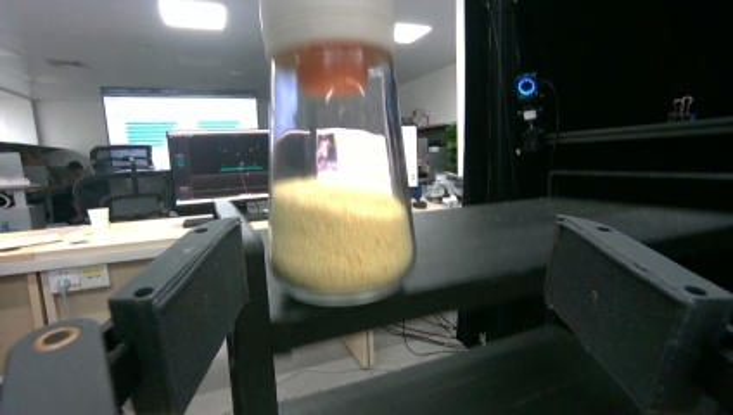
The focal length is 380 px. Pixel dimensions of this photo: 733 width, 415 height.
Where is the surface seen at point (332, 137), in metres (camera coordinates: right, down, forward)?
(-0.015, -0.032, 0.175)

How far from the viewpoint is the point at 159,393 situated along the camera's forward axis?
66mm

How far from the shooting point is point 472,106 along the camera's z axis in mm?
1223

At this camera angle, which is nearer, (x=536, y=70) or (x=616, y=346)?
(x=616, y=346)

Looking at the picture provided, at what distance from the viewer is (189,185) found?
1.568 m

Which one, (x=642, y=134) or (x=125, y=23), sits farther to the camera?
(x=125, y=23)

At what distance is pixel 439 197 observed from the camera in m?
1.834

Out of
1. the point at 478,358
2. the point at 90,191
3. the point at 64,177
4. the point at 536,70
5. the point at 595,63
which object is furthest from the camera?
the point at 64,177

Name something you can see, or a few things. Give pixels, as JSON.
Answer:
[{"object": "jar", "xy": [341, 173]}]

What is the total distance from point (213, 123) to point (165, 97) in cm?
47.4

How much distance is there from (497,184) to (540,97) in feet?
0.965

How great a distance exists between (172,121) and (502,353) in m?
3.795

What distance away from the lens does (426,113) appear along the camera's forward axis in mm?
5091

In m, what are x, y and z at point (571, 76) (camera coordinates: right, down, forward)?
(0.592, -0.372, 1.064)

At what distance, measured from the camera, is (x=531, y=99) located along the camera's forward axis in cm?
115.5

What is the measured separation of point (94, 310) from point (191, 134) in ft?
2.471

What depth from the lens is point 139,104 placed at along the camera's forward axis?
341.4cm

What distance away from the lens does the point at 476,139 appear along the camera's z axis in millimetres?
1249
